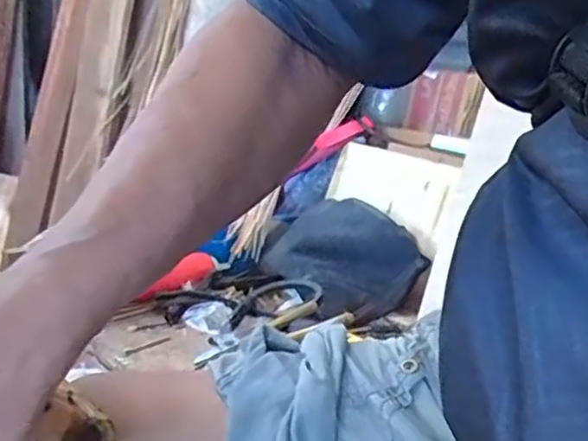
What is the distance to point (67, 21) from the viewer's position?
1656 mm

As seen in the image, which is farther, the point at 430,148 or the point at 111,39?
the point at 111,39

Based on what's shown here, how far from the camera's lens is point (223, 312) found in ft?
2.617

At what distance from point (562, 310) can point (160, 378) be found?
0.281 metres

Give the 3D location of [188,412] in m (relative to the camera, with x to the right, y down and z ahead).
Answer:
(-0.067, 0.121, 0.408)

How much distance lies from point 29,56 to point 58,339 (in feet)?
6.031

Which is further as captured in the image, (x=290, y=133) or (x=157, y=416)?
(x=157, y=416)

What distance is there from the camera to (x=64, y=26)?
1.651 metres

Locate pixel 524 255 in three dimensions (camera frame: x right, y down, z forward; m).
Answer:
(0.092, 0.014, 0.251)

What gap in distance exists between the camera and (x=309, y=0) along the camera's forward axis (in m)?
0.295

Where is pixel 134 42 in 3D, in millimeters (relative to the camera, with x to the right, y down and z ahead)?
(-378, -422, 1539)

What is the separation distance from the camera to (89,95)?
4.717 feet

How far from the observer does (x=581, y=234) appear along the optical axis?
244mm

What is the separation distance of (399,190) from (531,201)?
73.0cm

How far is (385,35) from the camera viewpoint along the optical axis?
0.978 feet

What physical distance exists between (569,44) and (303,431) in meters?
0.242

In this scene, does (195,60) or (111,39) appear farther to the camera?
(111,39)

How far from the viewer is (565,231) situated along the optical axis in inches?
9.74

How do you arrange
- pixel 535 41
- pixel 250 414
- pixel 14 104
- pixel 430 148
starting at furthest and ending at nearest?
pixel 14 104, pixel 430 148, pixel 250 414, pixel 535 41

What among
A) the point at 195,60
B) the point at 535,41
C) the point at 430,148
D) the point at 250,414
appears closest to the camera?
the point at 535,41

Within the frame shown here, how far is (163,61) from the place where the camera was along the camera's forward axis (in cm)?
149.4

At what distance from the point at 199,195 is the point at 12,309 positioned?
88 mm

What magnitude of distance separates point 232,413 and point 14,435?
16.9 cm
